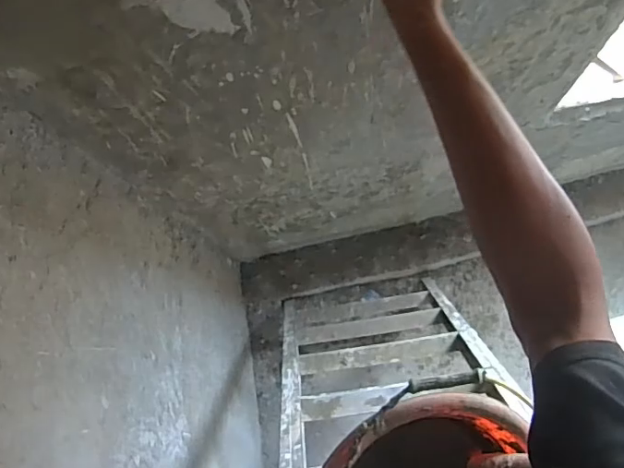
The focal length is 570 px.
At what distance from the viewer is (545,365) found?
33.6 centimetres

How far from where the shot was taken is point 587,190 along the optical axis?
2.153 meters

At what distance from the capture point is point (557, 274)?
14.15 inches

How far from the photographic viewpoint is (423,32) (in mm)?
390

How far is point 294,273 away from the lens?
7.323 feet

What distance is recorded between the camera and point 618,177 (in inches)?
85.02
